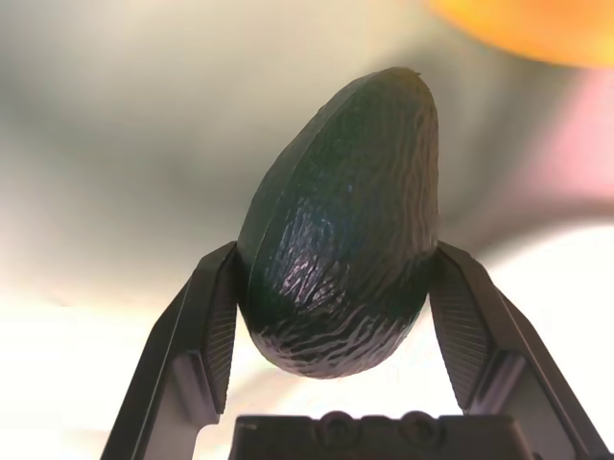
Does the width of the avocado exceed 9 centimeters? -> No.
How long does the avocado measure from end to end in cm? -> 8.8
